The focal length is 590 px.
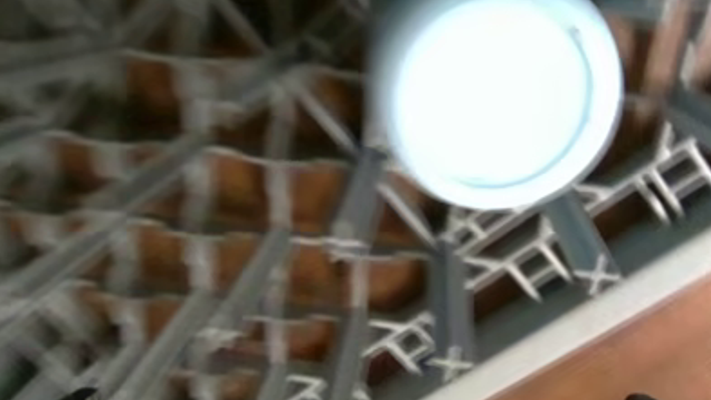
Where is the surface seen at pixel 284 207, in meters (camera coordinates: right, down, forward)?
(-0.031, 0.003, 0.259)

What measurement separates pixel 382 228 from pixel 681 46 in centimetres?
13.4

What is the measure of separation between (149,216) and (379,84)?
0.559 ft

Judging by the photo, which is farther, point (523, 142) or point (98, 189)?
point (98, 189)

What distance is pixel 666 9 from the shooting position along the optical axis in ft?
0.682

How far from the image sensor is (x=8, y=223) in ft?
0.925

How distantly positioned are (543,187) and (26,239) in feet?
0.825

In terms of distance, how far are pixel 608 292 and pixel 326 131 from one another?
13.0 cm

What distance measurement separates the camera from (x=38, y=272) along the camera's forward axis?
0.278 m

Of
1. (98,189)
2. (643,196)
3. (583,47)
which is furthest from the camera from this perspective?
(98,189)

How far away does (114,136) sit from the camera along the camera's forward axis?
0.255m

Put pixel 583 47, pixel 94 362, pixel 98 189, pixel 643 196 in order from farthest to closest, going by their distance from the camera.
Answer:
pixel 94 362 → pixel 98 189 → pixel 643 196 → pixel 583 47

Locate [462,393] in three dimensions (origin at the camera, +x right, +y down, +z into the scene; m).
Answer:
(0.047, 0.086, 0.259)

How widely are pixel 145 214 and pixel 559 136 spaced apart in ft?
0.658

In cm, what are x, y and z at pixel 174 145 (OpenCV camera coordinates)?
(-7.6, -2.3, 24.7)

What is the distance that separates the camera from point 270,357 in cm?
29.3

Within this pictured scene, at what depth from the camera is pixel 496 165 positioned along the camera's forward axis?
0.458ft

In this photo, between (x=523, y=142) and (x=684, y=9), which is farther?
(x=684, y=9)

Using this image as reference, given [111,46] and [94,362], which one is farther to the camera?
[94,362]

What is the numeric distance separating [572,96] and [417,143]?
0.119 ft

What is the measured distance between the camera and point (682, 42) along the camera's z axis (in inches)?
8.40

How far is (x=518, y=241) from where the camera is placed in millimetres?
242

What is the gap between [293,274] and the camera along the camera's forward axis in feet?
0.901
